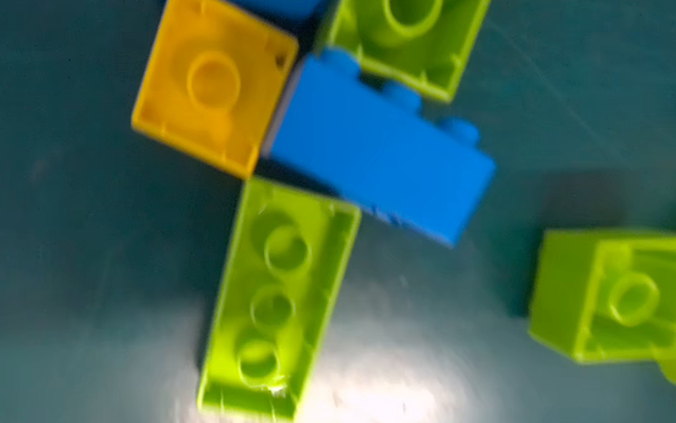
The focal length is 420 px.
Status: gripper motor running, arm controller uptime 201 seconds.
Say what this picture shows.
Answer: It shows several toy building bricks in green, blue and yellow lying on a dark surface.
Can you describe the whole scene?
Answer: Plastic toy bricks are scattered on a dark, slightly shiny surface, with a yellow one, a blue one and some lime-green ones in view. Some lie with their hollow undersides showing, while a blue one rests on its side with its studs visible. A bright reflection shows near the bottom, and the picture is a little blurry.
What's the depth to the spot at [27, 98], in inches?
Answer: 3.9in
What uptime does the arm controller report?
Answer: The arm controller reports an uptime of 201 seconds.
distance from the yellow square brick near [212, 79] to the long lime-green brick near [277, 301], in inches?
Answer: 2.3in
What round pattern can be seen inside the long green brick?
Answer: It has a row of three hollow rings running down its middle.
